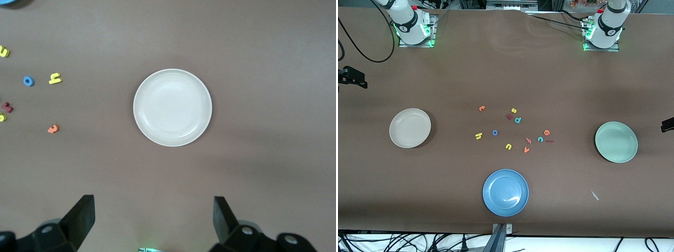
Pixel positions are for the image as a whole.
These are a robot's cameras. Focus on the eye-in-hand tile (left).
wrist image vertical delta from the gripper axis to the beige plate at pixel (173, 108) = up: 66 millimetres
forward gap from the jaw tips along the gripper's pointing direction to the beige plate at pixel (173, 108) = 380 millimetres
gripper lateral delta to the beige plate at pixel (173, 108) = right: 24 millimetres
